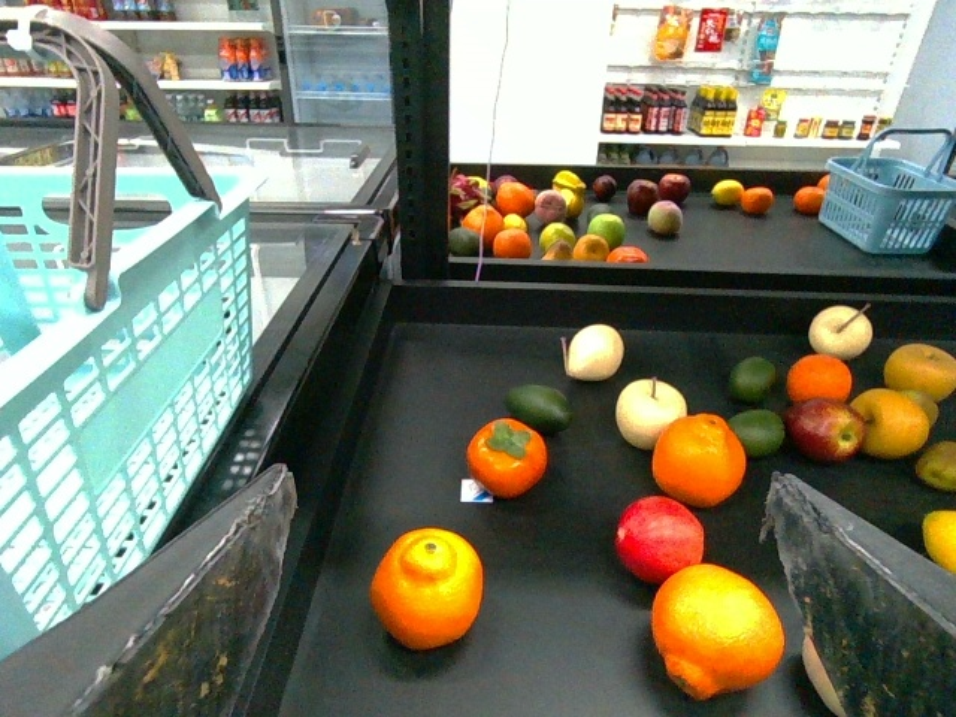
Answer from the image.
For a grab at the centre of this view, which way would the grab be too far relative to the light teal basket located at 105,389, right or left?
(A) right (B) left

(A) right

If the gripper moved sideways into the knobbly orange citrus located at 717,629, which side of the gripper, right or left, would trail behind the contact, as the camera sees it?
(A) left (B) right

(A) left

